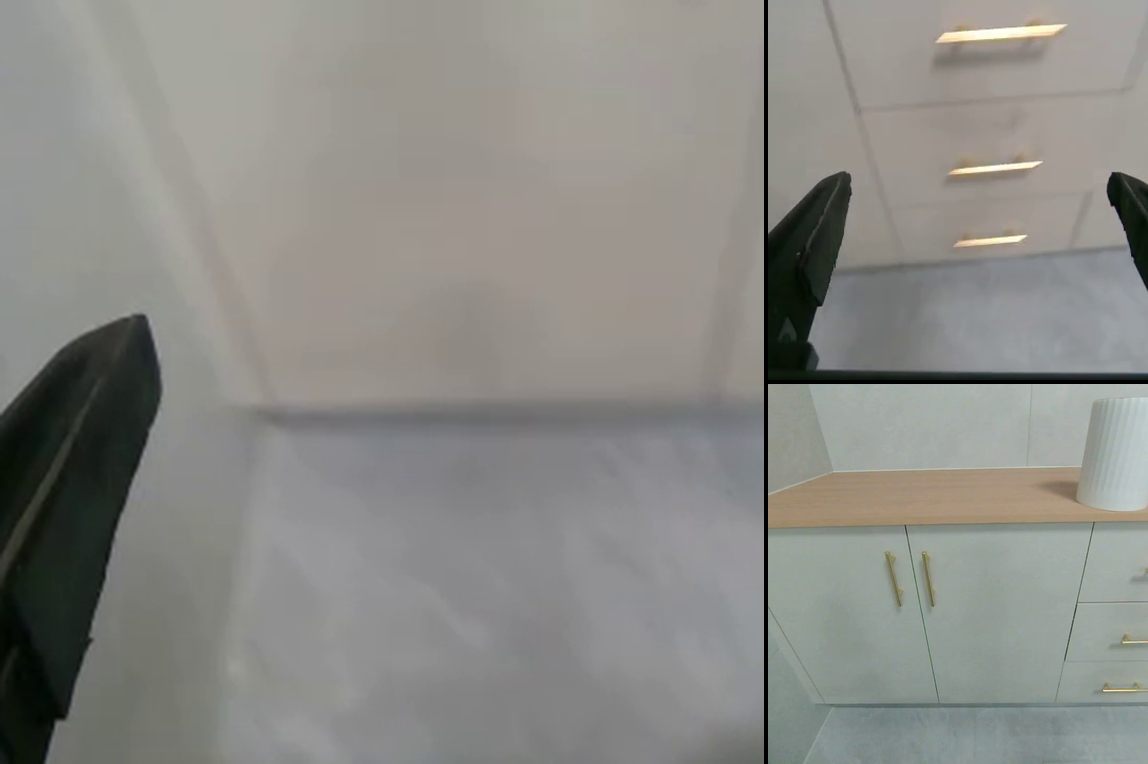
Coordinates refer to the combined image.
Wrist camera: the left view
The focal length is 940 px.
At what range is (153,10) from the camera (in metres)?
0.559

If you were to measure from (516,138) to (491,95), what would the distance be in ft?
0.122

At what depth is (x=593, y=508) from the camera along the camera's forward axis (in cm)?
89.2

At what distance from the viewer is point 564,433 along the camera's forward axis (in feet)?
3.105

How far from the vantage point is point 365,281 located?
0.724 m

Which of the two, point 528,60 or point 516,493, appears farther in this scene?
point 516,493

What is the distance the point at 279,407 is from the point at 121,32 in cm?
37.6

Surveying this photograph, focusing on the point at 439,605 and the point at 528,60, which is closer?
the point at 528,60

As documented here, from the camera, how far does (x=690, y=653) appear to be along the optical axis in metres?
0.796

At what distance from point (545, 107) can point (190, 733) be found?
0.546 m

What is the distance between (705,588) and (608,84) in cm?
48.0

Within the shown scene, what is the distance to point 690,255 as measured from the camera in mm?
679

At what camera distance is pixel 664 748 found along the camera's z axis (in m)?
0.751

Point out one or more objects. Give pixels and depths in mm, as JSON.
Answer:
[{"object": "floor", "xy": [528, 608], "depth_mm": 843}]

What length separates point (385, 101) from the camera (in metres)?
0.593

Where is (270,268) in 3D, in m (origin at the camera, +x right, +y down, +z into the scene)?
(-0.086, -0.087, 0.720)

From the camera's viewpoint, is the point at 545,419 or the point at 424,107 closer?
the point at 424,107

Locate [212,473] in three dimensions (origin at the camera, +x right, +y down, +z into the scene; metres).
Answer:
(-0.146, 0.080, 0.816)
